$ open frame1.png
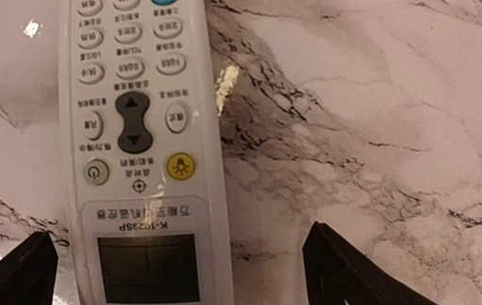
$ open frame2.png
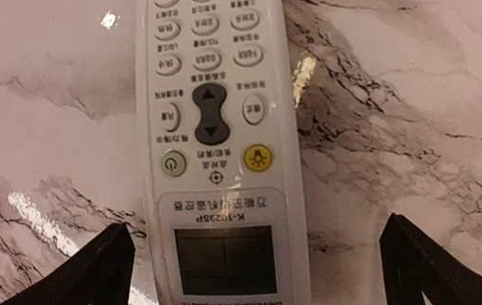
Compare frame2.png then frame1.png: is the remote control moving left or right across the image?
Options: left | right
left

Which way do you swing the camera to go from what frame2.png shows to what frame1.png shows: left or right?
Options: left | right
right

